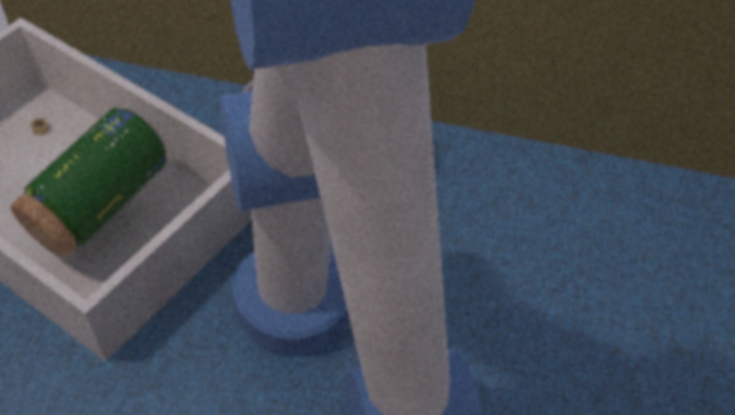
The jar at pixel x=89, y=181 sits 63.0 centimeters from the camera.
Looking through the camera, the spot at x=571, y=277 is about 71.1 centimeters away.
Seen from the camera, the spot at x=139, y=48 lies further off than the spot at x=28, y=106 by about 31.6 centimeters.
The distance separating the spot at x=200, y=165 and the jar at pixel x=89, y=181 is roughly 12.1 centimeters.
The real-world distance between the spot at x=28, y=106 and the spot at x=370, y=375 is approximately 50.2 centimeters.
